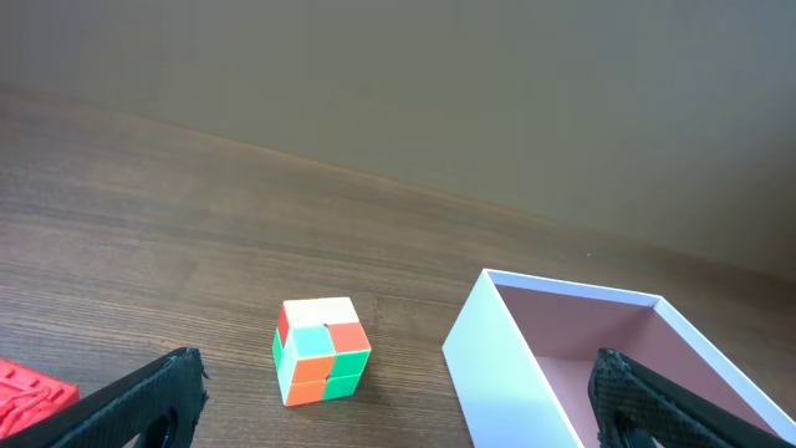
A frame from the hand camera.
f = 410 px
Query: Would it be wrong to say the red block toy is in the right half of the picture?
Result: yes
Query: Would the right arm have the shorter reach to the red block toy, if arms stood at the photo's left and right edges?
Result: no
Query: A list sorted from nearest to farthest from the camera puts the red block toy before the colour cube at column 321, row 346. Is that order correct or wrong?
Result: correct
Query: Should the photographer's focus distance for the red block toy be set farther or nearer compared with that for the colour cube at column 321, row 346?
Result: nearer
